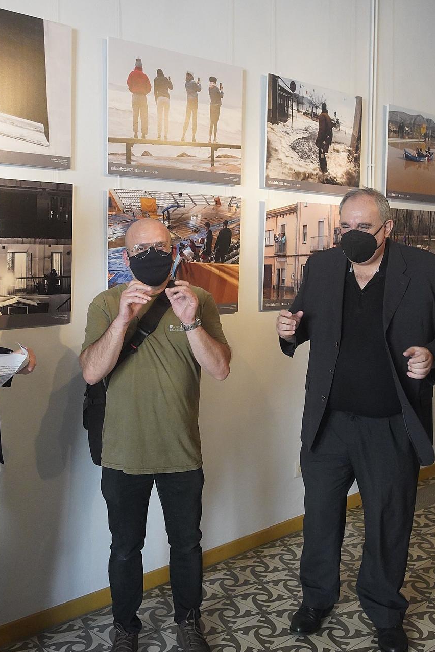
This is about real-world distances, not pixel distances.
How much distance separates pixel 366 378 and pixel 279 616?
1.25m

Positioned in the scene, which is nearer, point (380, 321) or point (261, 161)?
point (380, 321)

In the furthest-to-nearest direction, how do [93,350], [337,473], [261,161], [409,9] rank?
[409,9]
[261,161]
[337,473]
[93,350]

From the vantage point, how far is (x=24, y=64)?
9.10ft

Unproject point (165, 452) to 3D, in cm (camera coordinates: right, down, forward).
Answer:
(-20, 49, 262)

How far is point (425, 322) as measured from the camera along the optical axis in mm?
2834

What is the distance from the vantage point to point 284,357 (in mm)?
4098

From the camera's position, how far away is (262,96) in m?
3.76

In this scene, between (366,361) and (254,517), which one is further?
(254,517)

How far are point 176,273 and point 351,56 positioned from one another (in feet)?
6.50

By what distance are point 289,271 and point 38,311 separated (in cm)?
167

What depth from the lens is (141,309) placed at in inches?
105

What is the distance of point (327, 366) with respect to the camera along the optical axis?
115 inches

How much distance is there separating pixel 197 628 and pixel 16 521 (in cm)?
89

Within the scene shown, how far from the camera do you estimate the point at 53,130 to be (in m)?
2.89

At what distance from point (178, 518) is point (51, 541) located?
0.72 meters

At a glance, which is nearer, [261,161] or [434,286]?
[434,286]

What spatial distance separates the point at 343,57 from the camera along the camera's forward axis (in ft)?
13.9

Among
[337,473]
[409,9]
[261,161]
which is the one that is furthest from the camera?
[409,9]

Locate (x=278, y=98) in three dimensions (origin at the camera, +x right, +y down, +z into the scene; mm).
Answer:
(346, -1295, 3818)

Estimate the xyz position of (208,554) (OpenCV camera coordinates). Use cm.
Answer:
(-5, 124, 374)

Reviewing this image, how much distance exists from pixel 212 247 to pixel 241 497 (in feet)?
4.70

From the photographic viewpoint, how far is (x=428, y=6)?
484cm
